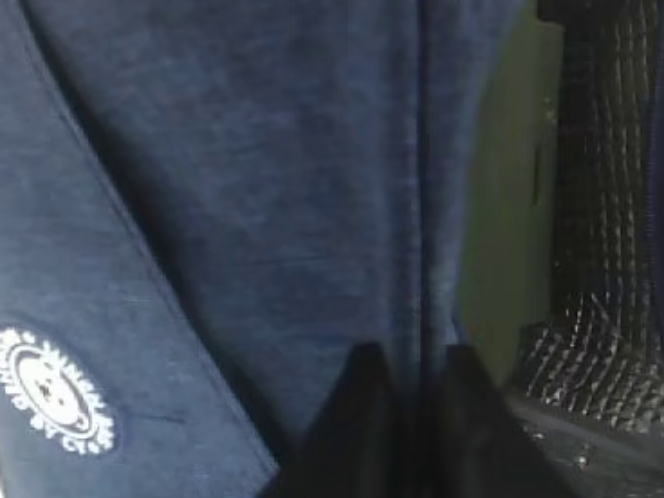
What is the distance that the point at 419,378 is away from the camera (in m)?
0.10

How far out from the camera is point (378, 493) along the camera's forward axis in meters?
0.09

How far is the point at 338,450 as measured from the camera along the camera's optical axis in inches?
3.57

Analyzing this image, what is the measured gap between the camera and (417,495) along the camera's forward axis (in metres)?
0.10

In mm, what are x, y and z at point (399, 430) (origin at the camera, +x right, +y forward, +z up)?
(7, 98, -20)

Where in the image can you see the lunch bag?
(235,98)

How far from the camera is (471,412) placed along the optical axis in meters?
0.10

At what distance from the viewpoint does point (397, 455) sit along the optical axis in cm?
9.7

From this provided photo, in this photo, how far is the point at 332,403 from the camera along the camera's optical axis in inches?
4.02

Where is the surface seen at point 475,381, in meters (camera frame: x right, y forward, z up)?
(0.017, 0.104, -0.015)

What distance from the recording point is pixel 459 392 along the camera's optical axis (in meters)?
0.10

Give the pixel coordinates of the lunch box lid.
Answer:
(515, 197)
